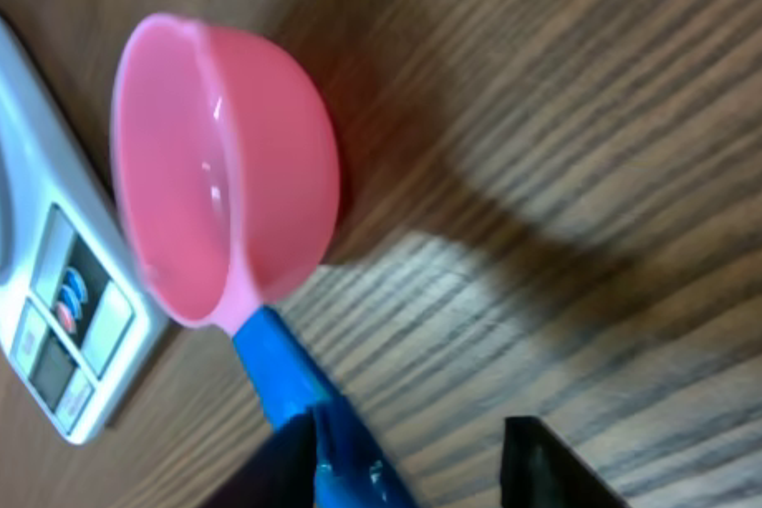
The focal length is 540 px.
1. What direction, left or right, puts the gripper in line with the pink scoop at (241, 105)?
Left, I think.
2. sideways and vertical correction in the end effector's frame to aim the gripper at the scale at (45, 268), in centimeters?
Aligning the claw with the scale at (45, 268) in gripper coordinates takes 16.3 cm to the left and 3.5 cm down.
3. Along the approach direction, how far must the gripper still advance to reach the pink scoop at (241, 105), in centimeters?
That'd be 4.0 cm.
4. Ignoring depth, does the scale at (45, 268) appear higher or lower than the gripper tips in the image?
The scale at (45, 268) is higher in the image.
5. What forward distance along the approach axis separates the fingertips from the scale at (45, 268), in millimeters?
Around 133 mm forward.
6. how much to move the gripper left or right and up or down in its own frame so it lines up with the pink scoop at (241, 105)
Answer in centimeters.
It's 3.6 cm to the left and 5.1 cm up in the gripper's frame.
